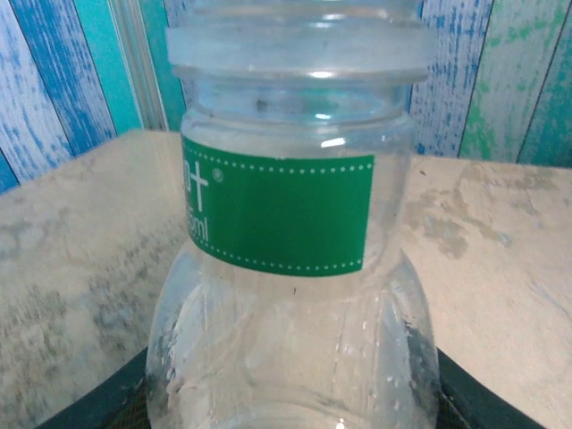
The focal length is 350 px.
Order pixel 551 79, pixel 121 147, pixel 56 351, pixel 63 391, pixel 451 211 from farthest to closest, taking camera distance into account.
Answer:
pixel 121 147 → pixel 551 79 → pixel 451 211 → pixel 56 351 → pixel 63 391

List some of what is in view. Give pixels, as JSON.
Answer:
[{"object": "clear bottle", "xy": [286, 295]}]

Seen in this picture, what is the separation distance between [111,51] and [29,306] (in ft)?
1.572

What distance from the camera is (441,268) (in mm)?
296

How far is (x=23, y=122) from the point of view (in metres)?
0.475

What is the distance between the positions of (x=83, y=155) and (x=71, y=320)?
1.198ft

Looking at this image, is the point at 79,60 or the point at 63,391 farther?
the point at 79,60

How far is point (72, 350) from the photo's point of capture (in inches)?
9.49

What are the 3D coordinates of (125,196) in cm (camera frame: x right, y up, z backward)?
(-20.0, 2.3, -42.9)

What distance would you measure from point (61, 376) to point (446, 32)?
21.50 inches

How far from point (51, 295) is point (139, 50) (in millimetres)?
484

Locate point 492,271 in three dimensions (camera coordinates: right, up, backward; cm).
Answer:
(17.1, -4.7, -29.0)

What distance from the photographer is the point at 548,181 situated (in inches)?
16.26

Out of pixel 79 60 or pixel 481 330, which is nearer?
pixel 481 330

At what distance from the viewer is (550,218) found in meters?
0.350

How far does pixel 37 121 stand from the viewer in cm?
49.2

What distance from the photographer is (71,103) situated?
21.18 inches

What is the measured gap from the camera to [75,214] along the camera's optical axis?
396mm
